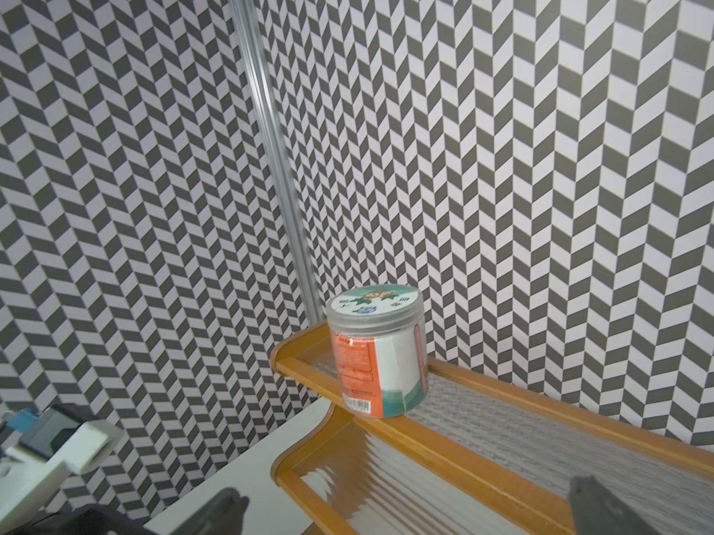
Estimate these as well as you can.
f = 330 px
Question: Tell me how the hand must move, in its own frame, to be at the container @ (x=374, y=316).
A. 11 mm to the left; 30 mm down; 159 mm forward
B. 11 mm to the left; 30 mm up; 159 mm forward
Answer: A.

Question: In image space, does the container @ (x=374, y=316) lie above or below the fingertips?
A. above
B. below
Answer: A.

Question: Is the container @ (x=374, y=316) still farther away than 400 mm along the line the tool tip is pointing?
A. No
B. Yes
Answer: A.

